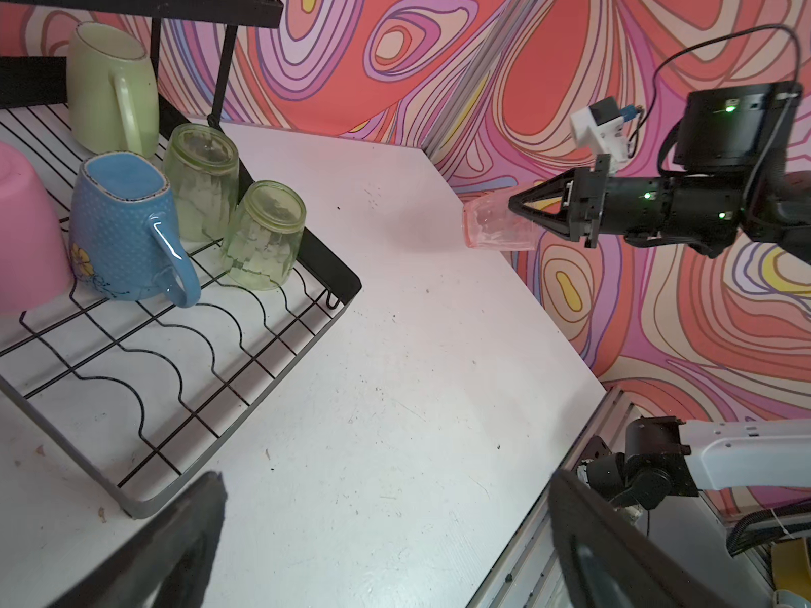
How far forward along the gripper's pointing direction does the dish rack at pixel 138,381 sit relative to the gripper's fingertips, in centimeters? Roughly 17.1 cm.
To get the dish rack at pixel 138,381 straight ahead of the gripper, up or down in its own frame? Move down.
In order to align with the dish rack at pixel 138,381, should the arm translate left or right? My answer: left.
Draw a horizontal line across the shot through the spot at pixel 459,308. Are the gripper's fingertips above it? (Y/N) N.
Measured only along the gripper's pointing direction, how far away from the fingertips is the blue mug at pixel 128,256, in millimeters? Approx. 205 mm.
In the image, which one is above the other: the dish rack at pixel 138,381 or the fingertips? The dish rack at pixel 138,381 appears above the fingertips in the image.
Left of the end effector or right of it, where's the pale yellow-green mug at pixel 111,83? Going by the photo, left.
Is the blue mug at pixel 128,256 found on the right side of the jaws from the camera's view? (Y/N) N.
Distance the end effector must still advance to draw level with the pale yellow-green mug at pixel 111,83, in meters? Around 0.332 m to go.
